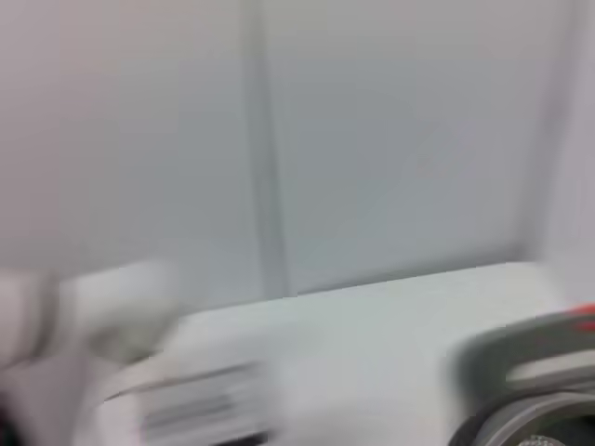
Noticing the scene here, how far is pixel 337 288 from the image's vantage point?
2.575ft

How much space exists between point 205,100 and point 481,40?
0.32 meters

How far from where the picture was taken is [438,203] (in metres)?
0.76

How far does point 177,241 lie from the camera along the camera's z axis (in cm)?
72.5

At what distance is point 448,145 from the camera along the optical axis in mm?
713

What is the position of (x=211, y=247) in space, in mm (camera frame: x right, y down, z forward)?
(-121, 29, 740)

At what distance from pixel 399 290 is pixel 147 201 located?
341 mm

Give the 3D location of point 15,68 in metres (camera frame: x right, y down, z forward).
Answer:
(-0.294, -0.161, 0.581)

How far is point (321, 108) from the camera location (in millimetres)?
662

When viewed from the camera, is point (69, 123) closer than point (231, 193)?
Yes

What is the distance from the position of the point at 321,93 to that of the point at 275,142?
80mm

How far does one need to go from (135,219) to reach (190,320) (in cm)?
15.1

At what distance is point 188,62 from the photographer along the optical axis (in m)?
0.61

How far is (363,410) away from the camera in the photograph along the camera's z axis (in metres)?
0.59

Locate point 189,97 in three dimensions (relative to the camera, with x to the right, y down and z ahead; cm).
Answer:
(-12.8, -14.4, 63.4)

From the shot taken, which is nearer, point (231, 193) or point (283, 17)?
point (283, 17)

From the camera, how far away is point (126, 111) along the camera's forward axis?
628 mm

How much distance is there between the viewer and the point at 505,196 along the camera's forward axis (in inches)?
30.22

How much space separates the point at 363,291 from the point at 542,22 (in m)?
0.38

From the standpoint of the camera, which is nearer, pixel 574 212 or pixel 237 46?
pixel 237 46

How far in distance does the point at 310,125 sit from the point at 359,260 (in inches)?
8.44
